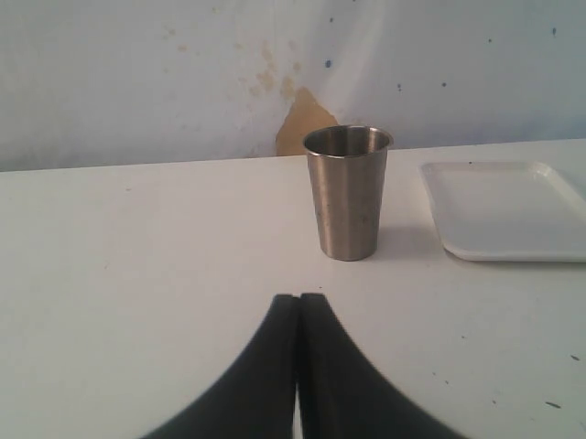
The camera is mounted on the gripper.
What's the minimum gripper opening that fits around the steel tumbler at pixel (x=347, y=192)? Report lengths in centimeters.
About 6.9 cm.
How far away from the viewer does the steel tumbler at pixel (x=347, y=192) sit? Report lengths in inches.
About 16.6 in.
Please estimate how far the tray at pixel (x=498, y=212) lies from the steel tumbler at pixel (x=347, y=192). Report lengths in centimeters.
About 22.7 cm.
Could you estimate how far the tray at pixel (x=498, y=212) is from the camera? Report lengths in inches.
About 21.2 in.
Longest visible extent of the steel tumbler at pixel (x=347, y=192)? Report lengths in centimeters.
About 14.1 cm.
